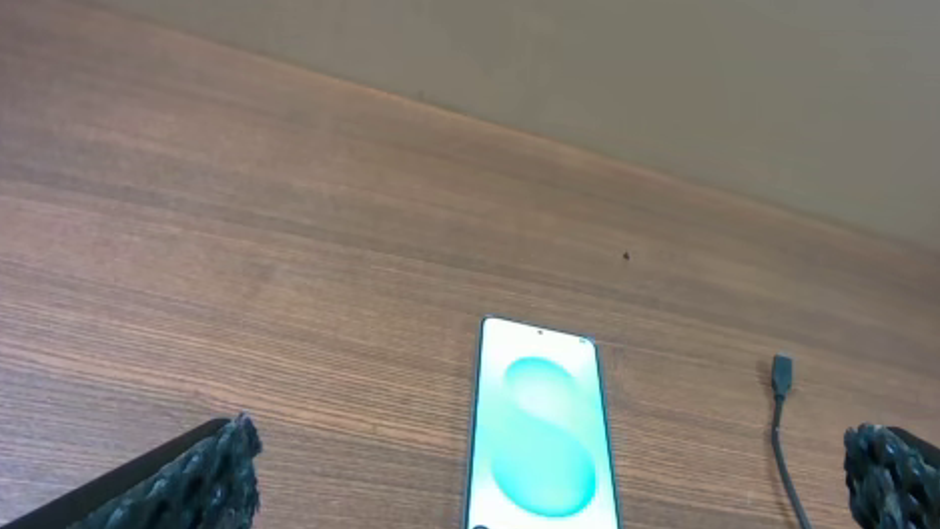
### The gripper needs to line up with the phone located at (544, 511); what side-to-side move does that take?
left: 0.8 centimeters

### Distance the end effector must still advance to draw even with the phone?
~12.3 centimeters

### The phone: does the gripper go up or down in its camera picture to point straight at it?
down

